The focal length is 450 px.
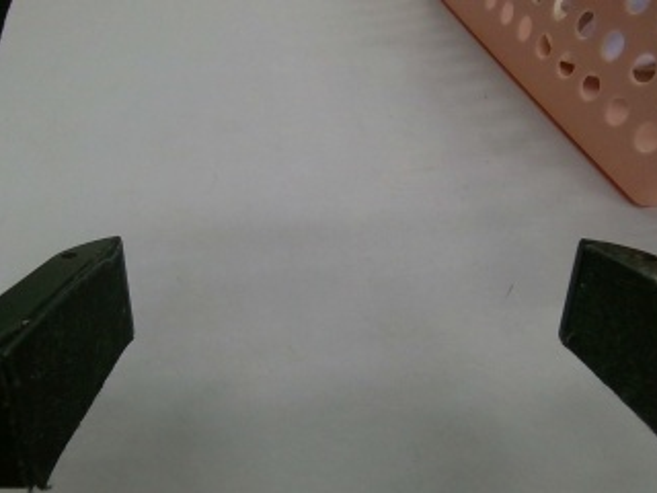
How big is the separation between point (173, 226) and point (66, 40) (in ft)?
0.526

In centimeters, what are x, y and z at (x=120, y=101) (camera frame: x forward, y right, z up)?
(20.3, -9.8, 6.8)

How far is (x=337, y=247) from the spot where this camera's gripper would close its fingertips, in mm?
42

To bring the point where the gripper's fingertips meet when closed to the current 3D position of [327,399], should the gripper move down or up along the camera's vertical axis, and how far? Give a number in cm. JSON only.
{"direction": "down", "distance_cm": 3.9}

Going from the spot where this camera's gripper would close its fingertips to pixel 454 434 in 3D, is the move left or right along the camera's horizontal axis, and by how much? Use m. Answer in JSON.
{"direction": "right", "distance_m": 0.030}

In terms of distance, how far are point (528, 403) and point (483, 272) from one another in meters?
0.043

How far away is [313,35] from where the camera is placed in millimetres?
244

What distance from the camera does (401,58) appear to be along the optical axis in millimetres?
231

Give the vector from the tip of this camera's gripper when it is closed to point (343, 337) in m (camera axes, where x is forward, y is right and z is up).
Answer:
(0.021, 0.002, -0.025)

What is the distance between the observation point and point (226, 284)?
0.143 meters

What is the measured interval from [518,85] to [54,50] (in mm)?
239

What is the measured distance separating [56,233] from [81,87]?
9.4 cm

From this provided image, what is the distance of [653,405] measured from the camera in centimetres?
7.4

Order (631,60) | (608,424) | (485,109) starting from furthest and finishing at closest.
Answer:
(485,109) → (631,60) → (608,424)

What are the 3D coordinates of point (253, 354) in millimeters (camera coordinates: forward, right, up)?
(128, -22, -31)

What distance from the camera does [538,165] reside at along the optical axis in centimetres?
18.3

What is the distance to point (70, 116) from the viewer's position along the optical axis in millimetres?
195

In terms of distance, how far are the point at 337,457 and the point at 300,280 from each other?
5.5cm

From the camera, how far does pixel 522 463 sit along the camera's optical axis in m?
0.113

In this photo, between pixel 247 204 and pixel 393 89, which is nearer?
pixel 247 204

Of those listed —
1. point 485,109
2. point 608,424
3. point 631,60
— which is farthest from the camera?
point 485,109

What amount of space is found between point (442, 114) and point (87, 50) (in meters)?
0.188

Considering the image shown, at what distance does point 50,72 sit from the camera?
0.216m

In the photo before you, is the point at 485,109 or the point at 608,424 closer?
the point at 608,424

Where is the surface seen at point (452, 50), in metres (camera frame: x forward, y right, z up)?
(0.238, 0.065, 0.103)

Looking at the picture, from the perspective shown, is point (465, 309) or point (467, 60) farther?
point (467, 60)

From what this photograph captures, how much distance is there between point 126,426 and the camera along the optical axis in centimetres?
11.4
